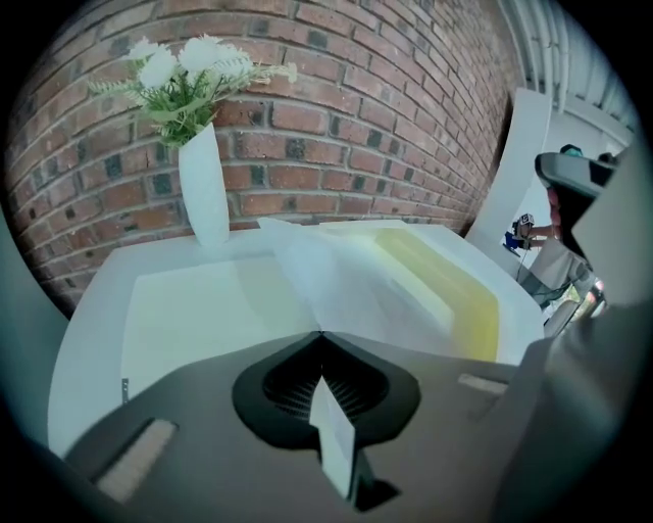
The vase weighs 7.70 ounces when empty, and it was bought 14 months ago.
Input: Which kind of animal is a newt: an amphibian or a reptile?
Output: A newt is an amphibian.
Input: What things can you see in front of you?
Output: Flowers, a vase, papers, a table and a brick wall
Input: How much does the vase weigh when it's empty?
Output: The vase weighs 7.70 ounces when empty.
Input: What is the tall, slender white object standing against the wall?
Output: A vase
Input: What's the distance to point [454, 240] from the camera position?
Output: 54.4 cm or so.
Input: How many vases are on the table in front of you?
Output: One
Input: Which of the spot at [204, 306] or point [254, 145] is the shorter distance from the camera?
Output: The spot at [204, 306] is closer to the camera.
